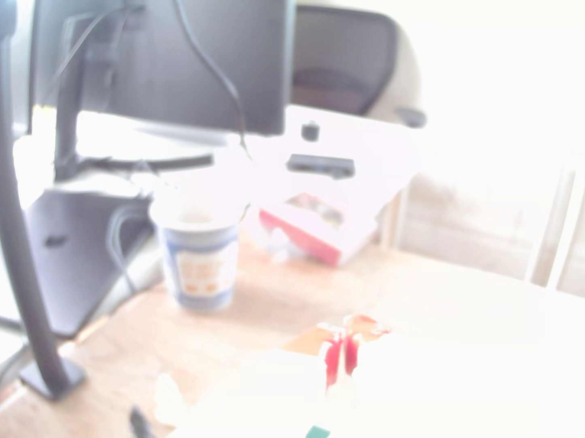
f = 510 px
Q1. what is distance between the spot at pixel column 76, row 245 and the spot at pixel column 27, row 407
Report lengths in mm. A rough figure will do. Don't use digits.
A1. Two hundred fifty-six millimetres.

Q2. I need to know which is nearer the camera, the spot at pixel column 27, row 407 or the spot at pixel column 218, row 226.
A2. The spot at pixel column 27, row 407.

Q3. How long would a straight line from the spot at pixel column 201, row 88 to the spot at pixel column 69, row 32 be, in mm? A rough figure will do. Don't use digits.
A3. Two hundred fifty-four millimetres.

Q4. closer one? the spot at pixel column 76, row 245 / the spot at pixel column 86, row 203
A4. The spot at pixel column 76, row 245.

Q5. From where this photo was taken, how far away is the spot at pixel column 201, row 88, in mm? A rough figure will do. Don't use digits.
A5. Six hundred ninety-seven millimetres.

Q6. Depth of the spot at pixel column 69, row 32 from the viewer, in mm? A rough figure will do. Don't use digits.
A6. Six hundred seventy-four millimetres.

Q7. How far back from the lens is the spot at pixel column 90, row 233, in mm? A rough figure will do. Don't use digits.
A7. Five hundred sixty-eight millimetres.

